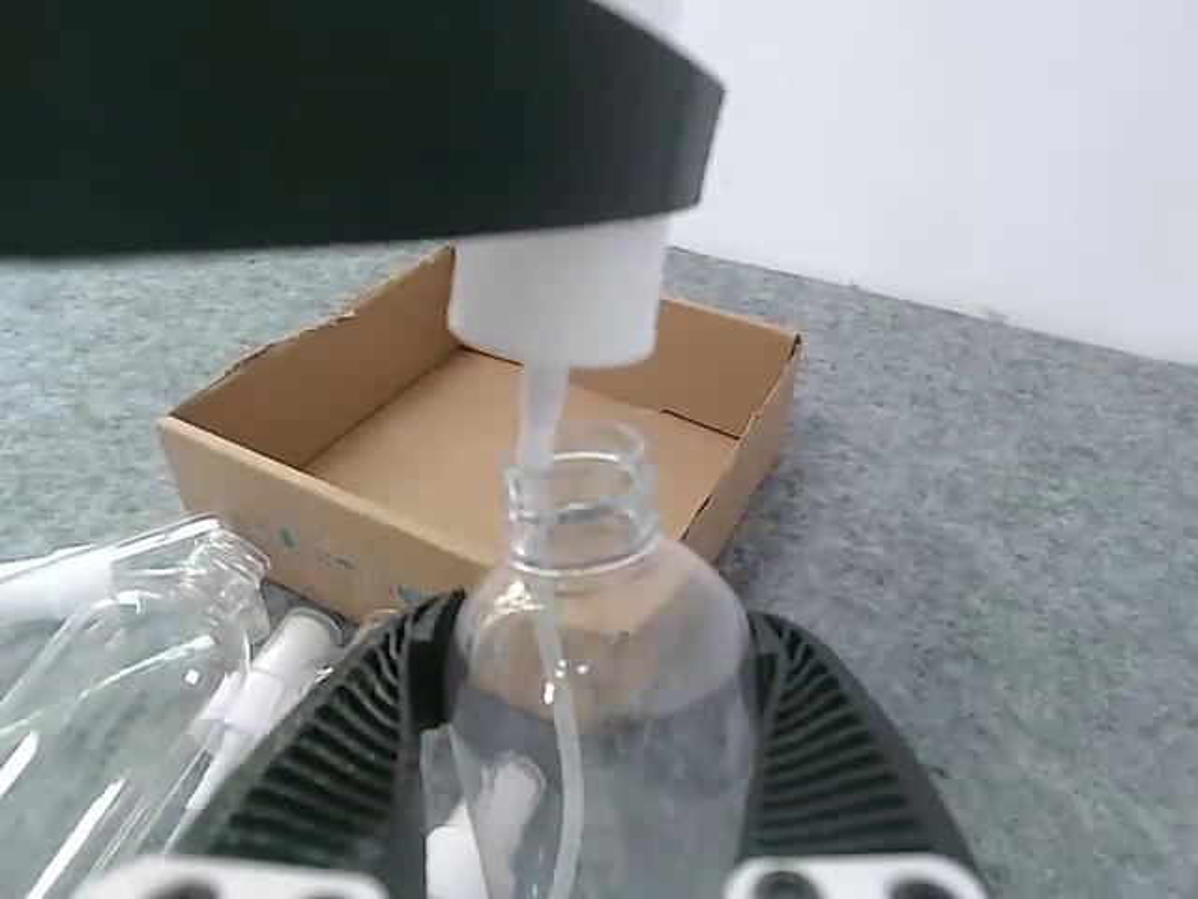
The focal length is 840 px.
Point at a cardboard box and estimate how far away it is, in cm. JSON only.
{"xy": [350, 448], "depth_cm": 34.2}
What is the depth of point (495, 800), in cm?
11.4
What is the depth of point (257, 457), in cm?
25.0
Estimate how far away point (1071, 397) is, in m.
0.415
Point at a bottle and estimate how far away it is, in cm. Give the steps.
Position in the image: (650, 626)
Edge pixels: (452, 661), (751, 661)
Size in the image = 751 - 452 = 299 px
Real size ≈ 3.9 cm
Depth = focal length * real size / size in the image = 840 * 3.9 / 299 = 11.0 cm
